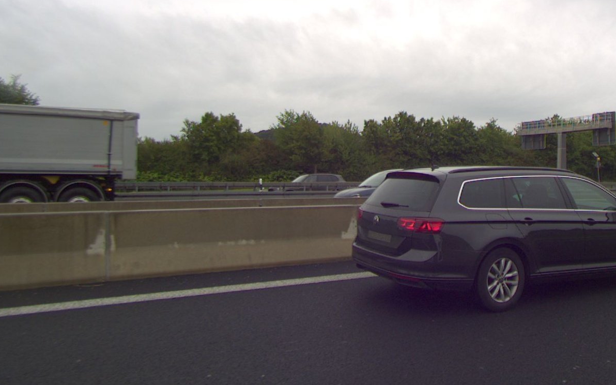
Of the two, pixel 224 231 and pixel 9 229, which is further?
pixel 224 231

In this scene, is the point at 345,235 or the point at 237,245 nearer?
the point at 345,235

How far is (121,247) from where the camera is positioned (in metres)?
6.83

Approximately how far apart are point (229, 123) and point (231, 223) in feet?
233

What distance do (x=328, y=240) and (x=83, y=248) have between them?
358 cm

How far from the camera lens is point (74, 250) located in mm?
6626

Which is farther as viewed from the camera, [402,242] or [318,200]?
[318,200]

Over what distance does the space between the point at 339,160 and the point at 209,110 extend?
20578 millimetres

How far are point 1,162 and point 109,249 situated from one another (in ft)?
30.1

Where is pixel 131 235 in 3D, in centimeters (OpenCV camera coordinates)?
(-219, 51, 684)

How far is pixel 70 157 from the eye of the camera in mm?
14686

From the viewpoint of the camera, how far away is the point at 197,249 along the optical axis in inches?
281

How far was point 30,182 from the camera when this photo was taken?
583 inches

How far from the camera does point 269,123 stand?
79728mm

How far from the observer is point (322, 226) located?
15.5 ft

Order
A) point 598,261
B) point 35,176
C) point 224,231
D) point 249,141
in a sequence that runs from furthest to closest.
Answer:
point 249,141 > point 35,176 > point 224,231 > point 598,261

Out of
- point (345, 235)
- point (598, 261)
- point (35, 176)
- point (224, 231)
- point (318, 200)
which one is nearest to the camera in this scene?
point (345, 235)

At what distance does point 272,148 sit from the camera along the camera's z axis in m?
75.6

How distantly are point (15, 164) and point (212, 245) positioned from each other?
9441mm

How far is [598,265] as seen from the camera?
5667mm

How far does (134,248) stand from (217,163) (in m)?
70.4

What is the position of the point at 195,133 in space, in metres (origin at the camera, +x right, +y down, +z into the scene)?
(-3.34, -1.72, 15.86)

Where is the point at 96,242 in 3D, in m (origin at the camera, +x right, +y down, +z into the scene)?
(-2.55, 0.57, 6.71)
